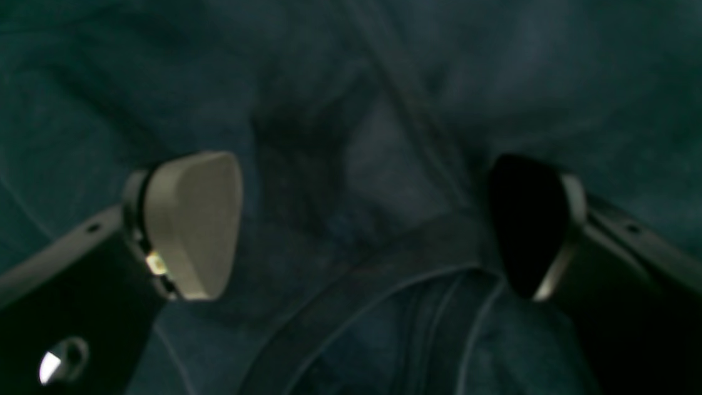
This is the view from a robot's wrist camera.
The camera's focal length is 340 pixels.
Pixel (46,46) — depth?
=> 0.140 m
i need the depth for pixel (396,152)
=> 0.110 m
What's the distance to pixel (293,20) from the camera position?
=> 0.136 m
